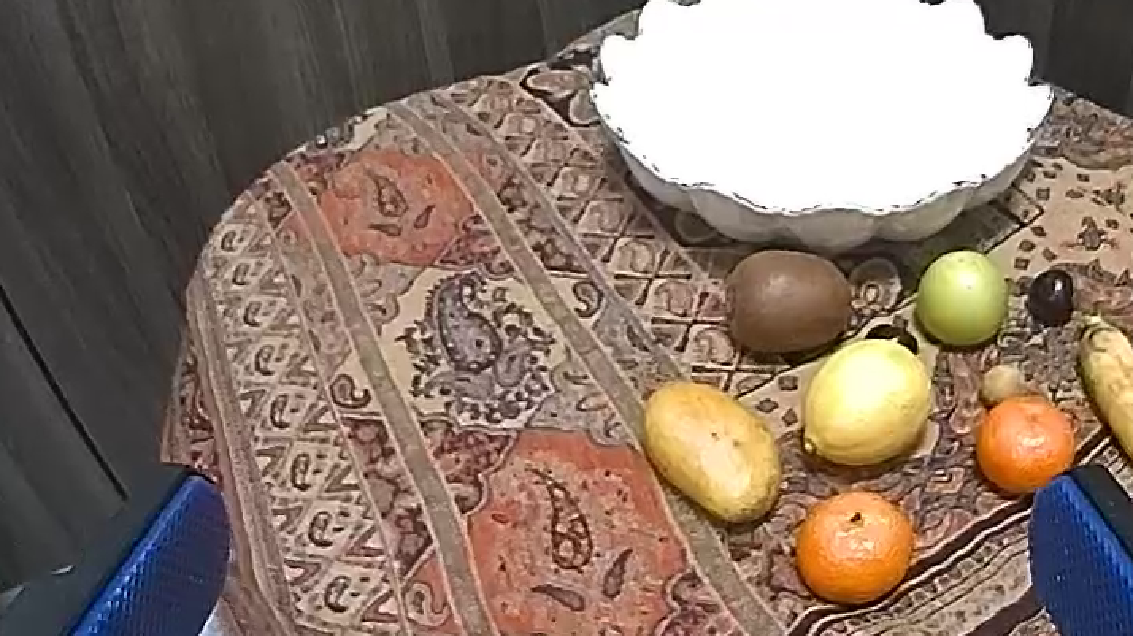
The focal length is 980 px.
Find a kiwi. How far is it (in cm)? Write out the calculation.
Pixel: (787, 298)
Edge pixels: (727, 306), (852, 306)
Span in the image = 852 - 727 = 125 px
Actual span: about 6.4 cm
Distance = focal length * actual span / span in the image = 980 * 6.4 / 125 = 50.2 cm
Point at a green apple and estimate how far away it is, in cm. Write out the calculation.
Pixel: (962, 298)
Edge pixels: (961, 249), (961, 351)
Span in the image = 351 - 249 = 102 px
Actual span: about 5.2 cm
Distance = focal length * actual span / span in the image = 980 * 5.2 / 102 = 50.0 cm
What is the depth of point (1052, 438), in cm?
39.3
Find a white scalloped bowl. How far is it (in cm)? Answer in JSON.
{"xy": [824, 108], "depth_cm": 66.7}
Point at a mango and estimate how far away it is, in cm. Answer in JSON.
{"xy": [713, 454], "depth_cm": 40.9}
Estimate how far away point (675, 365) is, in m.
0.50
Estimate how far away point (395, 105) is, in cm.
72.6
